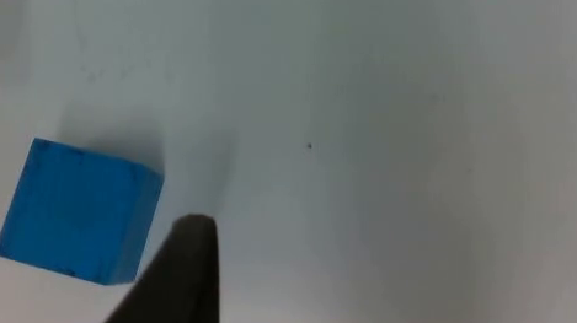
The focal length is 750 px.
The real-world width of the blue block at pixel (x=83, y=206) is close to 5.8 centimetres.
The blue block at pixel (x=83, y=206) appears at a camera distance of 30.0 centimetres.
